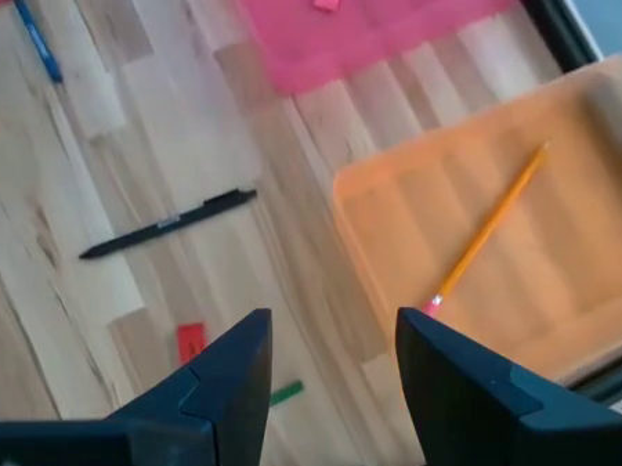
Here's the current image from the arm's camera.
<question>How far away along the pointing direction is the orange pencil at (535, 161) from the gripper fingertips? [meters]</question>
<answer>0.284m ahead.</answer>
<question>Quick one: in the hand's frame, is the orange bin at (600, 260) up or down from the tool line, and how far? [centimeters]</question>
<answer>The up/down offset of the orange bin at (600, 260) from the tool axis, in the end effector's frame, is 8.4cm down.</answer>
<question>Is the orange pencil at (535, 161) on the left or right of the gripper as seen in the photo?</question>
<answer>That's right.</answer>
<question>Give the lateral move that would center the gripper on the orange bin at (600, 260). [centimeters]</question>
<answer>I'd say 24.4cm right.</answer>
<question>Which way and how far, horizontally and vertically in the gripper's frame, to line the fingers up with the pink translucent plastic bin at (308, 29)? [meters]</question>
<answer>To line the gripper up with the pink translucent plastic bin at (308, 29) in its own frame, it should move 0.001m left and 0.099m up.</answer>
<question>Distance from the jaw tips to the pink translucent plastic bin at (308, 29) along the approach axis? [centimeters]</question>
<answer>The pink translucent plastic bin at (308, 29) is 33.6cm ahead.</answer>
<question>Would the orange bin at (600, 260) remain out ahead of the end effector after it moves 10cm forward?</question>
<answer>yes</answer>
